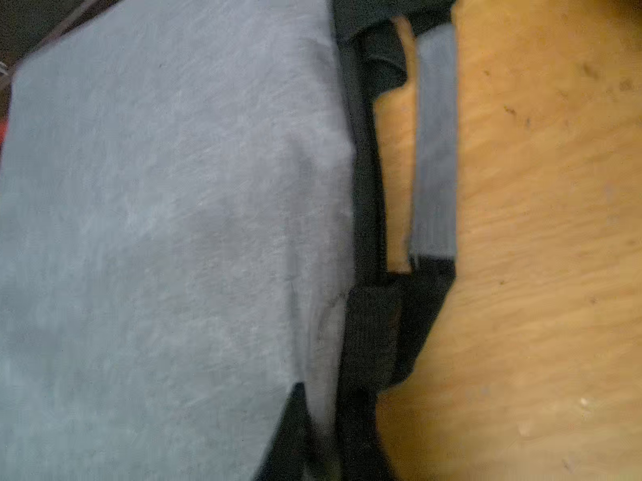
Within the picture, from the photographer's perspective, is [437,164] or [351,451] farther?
[437,164]

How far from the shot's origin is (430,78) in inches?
4.83

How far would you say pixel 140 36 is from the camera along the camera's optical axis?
0.150 m

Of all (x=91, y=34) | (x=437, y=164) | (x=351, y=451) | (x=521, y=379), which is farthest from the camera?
(x=91, y=34)

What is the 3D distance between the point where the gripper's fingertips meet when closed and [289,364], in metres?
0.015

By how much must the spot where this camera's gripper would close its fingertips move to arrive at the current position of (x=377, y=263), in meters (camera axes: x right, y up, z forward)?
(0.024, 0.042, 0.011)

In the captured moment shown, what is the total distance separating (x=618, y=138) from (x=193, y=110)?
17.4cm

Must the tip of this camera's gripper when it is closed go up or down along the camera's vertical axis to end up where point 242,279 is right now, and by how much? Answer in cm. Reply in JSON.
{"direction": "up", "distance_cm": 3.6}

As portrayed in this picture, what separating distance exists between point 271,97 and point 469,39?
0.094 metres

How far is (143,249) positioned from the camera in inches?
4.81

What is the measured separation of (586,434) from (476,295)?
0.050 metres

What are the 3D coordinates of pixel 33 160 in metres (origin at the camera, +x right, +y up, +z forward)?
(-0.185, 0.048, 0.169)

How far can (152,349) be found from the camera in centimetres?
11.3

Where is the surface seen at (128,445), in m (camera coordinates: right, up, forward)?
(-0.080, -0.079, 0.109)

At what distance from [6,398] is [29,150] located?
14.0 centimetres

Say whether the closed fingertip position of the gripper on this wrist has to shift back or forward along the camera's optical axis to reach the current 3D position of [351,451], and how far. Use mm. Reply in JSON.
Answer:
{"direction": "back", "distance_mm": 30}

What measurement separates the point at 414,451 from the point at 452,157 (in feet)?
0.360

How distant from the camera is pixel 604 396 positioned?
8.9 centimetres

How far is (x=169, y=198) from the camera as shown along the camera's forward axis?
0.122 metres

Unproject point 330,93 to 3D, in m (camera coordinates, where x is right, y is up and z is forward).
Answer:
(0.004, 0.058, 0.113)

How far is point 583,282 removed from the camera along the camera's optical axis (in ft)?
0.316

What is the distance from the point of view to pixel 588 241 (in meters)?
0.098

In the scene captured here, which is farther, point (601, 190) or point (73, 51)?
point (73, 51)

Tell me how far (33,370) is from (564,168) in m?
0.258

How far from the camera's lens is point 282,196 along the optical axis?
0.107 m

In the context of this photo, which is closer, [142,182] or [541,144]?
[541,144]

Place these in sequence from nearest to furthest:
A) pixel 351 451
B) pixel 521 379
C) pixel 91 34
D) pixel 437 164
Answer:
pixel 351 451, pixel 521 379, pixel 437 164, pixel 91 34
